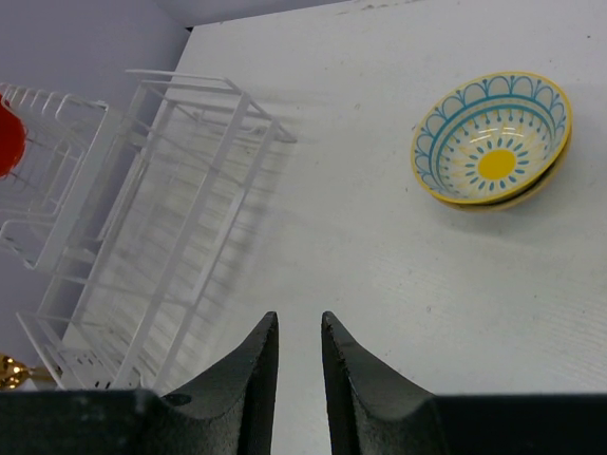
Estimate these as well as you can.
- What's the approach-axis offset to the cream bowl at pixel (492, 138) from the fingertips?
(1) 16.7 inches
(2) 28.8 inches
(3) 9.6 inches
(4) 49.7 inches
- 3
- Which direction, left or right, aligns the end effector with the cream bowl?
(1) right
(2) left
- 1
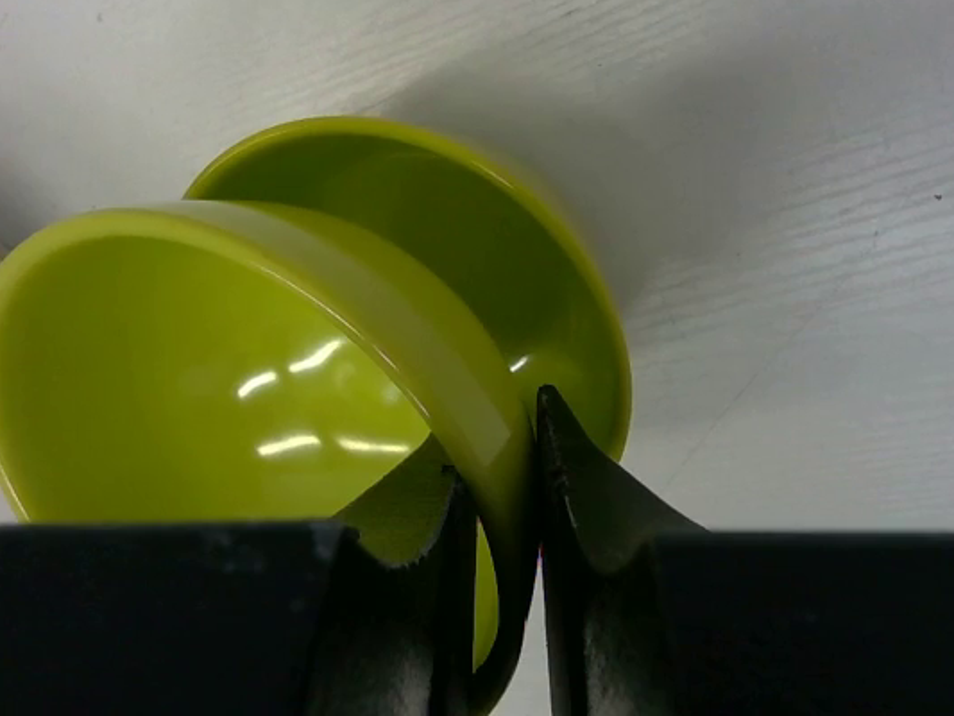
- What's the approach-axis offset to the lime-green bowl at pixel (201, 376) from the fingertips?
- 0.3 inches.
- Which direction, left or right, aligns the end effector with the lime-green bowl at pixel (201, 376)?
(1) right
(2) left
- 2
